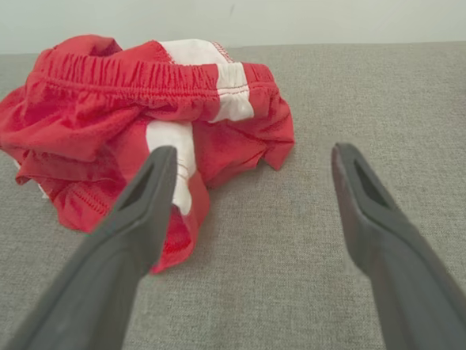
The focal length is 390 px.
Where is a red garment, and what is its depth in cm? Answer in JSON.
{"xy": [111, 103], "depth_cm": 18.7}
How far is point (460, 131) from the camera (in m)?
0.28
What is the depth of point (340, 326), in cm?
17.7
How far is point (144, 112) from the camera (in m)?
0.19
